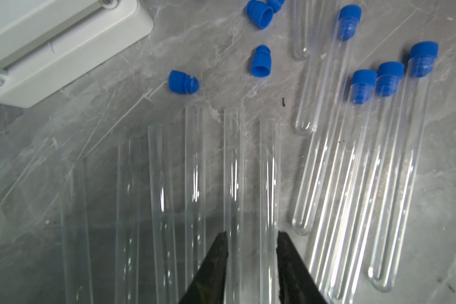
[INFO] Image up/down needed from the gripper's centerline for the blue stopper located at 261,64: up
[INFO] end effector lateral offset to the test tube located at 398,186 (millimeters; count right as positive): 101
[INFO] the bare tube located at 128,191 forward distance from tips along the gripper's pointing direction (millimeters): 55
[INFO] forward gap from the jaw tips along the gripper's pointing direction to the test tube located at 398,186 (millimeters): 42
